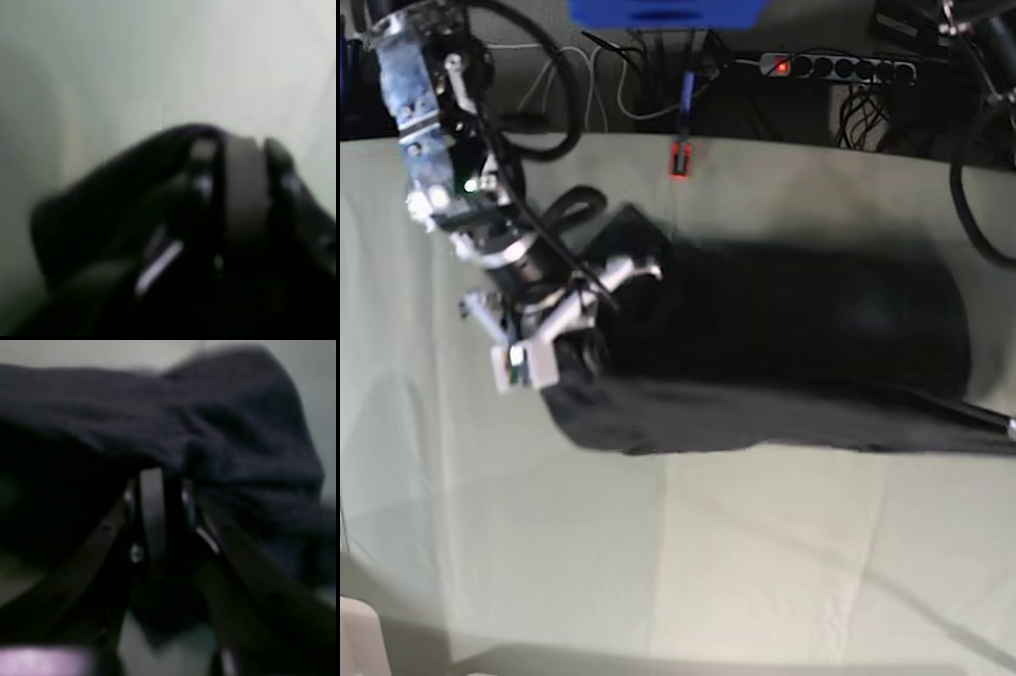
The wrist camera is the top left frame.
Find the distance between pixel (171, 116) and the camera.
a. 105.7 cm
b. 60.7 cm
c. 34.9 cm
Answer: c. 34.9 cm
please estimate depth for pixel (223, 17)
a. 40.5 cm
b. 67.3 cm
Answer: a. 40.5 cm
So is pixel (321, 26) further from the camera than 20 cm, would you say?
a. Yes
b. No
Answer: a. Yes
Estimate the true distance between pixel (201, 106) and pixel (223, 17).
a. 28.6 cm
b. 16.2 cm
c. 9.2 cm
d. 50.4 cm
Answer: c. 9.2 cm
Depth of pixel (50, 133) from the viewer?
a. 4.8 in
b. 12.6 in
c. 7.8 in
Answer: b. 12.6 in
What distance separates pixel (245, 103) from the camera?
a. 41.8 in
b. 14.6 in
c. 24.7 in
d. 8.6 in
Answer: b. 14.6 in
